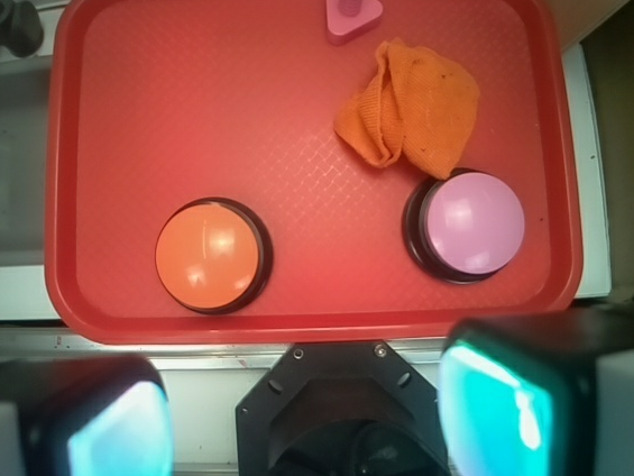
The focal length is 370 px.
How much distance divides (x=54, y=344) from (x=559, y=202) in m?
0.409

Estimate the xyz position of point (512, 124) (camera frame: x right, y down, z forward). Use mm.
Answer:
(156, -91, 292)

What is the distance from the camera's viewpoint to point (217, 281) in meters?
0.243

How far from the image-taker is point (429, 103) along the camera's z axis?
0.258m

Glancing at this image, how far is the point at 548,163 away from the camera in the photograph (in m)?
0.288

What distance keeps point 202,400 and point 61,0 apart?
36.1 cm

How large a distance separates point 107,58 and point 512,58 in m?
0.331

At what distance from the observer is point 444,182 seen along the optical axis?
0.846ft

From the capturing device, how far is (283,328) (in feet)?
0.865

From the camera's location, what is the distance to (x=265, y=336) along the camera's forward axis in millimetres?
262

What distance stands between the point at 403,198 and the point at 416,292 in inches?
2.85

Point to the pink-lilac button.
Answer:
(465,223)

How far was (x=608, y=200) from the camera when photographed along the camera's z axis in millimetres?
296

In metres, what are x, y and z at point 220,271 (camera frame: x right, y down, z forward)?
(-0.064, 0.022, 0.243)

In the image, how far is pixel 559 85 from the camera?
0.926 feet
